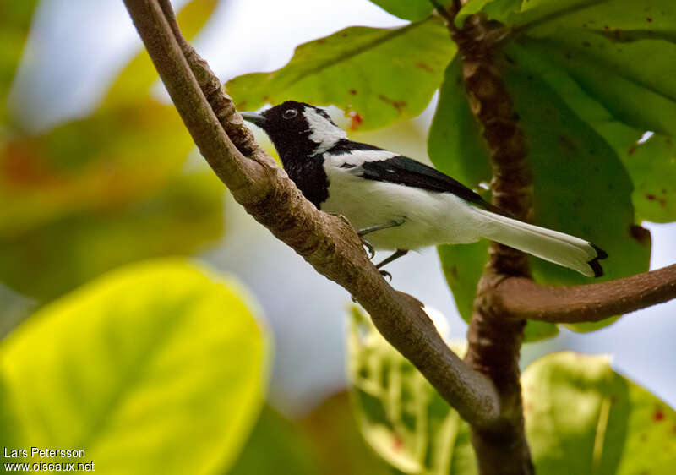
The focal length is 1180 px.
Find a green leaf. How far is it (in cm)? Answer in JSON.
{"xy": [468, 170], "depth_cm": 44.9}
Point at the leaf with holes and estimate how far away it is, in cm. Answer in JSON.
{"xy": [357, 73], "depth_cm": 42.7}
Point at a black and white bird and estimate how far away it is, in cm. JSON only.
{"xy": [401, 194], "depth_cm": 48.2}
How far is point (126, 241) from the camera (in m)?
0.597
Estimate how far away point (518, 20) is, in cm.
40.9
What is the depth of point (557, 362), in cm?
48.4
